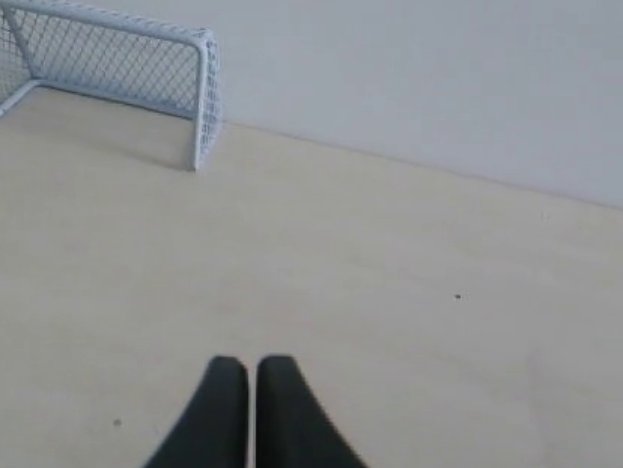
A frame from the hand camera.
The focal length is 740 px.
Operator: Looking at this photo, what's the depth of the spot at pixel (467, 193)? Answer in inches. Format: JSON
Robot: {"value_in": 26.8}
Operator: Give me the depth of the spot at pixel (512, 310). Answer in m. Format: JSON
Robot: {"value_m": 0.566}
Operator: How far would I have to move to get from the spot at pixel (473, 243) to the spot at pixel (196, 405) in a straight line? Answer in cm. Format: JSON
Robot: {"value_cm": 54.8}
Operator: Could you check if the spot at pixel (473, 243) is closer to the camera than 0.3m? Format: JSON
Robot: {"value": false}
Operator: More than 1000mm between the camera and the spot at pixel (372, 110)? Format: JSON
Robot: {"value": false}
